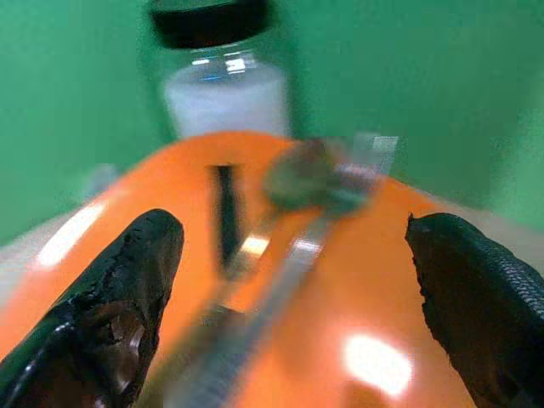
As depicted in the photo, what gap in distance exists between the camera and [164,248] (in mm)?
86

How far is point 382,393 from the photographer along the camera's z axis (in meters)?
0.132

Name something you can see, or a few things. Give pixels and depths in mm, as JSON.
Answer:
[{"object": "spoon", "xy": [298, 174], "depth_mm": 218}]

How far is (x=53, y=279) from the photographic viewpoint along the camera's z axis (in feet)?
0.588

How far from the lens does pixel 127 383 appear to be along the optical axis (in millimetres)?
65

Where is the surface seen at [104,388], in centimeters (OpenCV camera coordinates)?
(-3.0, 3.3, 6.1)

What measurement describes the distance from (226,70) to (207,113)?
36 millimetres

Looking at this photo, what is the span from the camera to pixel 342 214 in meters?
0.203

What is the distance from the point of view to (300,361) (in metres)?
0.143

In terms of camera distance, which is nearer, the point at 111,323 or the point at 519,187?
the point at 111,323

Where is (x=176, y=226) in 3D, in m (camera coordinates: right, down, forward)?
(-0.027, 0.007, 0.095)

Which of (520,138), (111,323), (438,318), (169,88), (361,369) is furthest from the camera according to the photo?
(169,88)

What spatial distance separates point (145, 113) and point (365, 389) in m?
0.298

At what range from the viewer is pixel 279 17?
11.47 inches

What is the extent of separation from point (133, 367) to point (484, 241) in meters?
0.077

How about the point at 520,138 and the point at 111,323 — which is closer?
the point at 111,323

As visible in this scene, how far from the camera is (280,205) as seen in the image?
0.209 m
